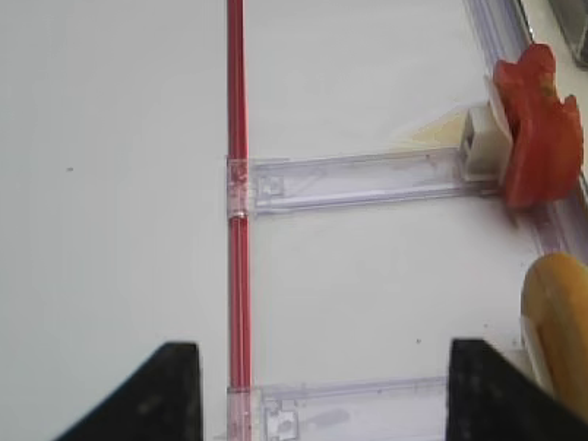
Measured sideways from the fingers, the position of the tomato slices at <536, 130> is 0.106 meters right.
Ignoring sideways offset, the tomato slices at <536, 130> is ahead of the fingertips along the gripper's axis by 0.238 meters.
